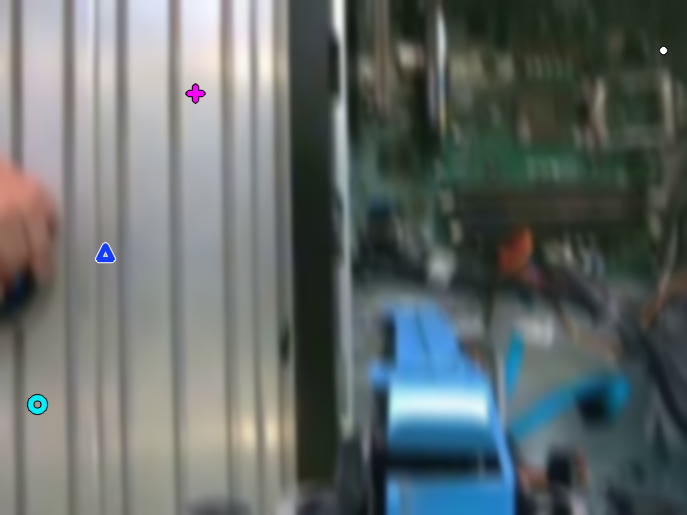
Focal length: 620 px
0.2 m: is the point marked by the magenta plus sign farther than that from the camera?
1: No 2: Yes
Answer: 2
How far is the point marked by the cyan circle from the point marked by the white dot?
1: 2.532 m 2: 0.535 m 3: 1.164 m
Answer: 2
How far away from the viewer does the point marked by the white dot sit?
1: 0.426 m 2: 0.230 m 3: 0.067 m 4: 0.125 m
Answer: 1
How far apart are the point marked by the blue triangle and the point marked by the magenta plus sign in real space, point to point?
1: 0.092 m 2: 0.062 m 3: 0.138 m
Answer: 3
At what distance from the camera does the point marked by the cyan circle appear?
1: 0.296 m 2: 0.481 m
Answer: 2
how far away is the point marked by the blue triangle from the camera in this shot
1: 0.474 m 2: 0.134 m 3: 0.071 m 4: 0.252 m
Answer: 1
